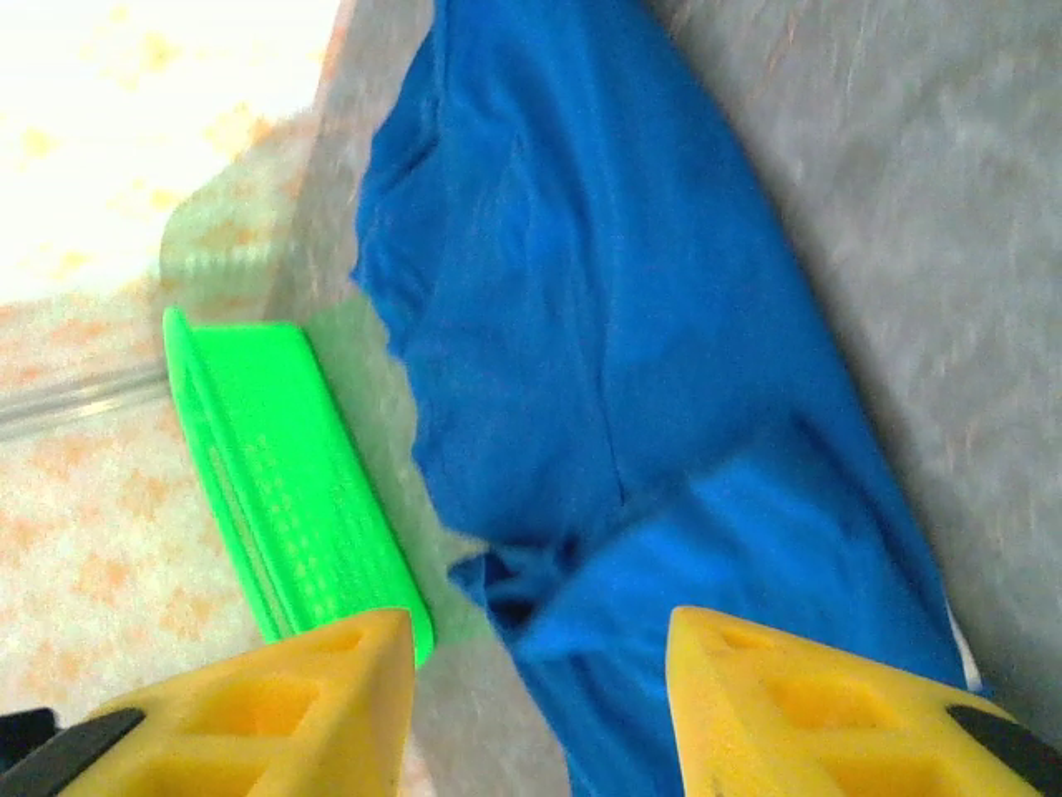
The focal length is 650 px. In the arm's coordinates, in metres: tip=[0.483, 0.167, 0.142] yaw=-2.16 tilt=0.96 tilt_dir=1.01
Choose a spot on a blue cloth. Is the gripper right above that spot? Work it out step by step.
Blue cloth: at (643, 424)
Where the gripper would land: (944, 409)
Gap right in the picture: about -0.083 m
Gap up in the picture: about -0.038 m
Picture right, in the arm's axes = (cos(yaw), sin(yaw)) = (cos(-2.16), sin(-2.16)) = (-0.556, -0.831)
Picture up, in the arm's axes = (-sin(yaw), cos(yaw)) = (0.831, -0.556)
Move = gap right * picture right + gap up * picture up = -0.083 * (-0.556, -0.831) + (-0.038) * (0.831, -0.556) = (0.015, 0.090) m
Target = tip + move = (0.483, 0.167) + (0.015, 0.090) = (0.498, 0.257) m
Length of the move = sqrt(0.015^2 + 0.090^2) = 0.091 m
Lined up (within 0.02 m)? 0.091 >= 0.02, so no
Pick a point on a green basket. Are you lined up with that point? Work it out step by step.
Green basket: at (311, 547)
Where the gripper would land: (944, 409)
Gap right in the picture: about -0.340 m
Gap up in the picture: about -0.242 m
Picture right, in the arm's axes = (cos(yaw), sin(yaw)) = (cos(-2.16), sin(-2.16)) = (-0.556, -0.831)
Picture up, in the arm's axes = (-sin(yaw), cos(yaw)) = (0.831, -0.556)
Move = gap right * picture right + gap up * picture up = -0.340 * (-0.556, -0.831) + (-0.242) * (0.831, -0.556) = (-0.012, 0.417) m
Target = tip + move = (0.483, 0.167) + (-0.012, 0.417) = (0.471, 0.584) m
Length of the move = sqrt((-0.012)^2 + 0.417^2) = 0.417 m
Lined up (within 0.02 m)? 0.417 >= 0.02, so no
